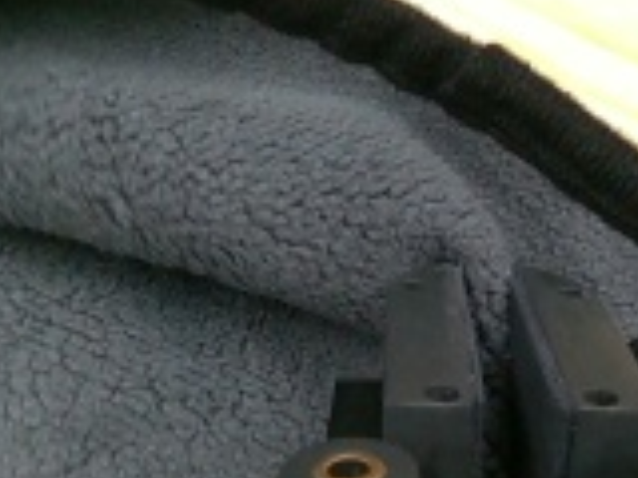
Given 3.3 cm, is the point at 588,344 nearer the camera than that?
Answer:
no
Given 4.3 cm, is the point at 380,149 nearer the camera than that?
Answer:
no
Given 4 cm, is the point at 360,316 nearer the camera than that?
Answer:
no
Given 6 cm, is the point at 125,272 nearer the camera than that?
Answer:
no
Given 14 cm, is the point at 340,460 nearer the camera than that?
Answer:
yes
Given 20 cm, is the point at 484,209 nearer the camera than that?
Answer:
yes
